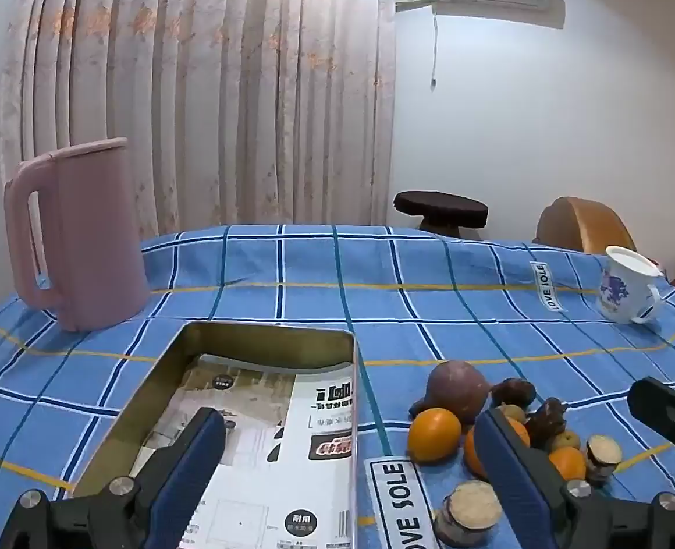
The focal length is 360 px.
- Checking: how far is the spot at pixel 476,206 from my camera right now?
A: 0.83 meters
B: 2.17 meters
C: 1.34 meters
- B: 2.17 meters
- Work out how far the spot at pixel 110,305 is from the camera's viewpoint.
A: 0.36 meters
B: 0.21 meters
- A: 0.36 meters
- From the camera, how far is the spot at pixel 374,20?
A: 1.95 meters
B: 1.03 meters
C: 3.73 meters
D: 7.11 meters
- A: 1.95 meters
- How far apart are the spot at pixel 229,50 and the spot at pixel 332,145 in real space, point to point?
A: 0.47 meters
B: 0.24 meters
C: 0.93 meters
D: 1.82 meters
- C: 0.93 meters
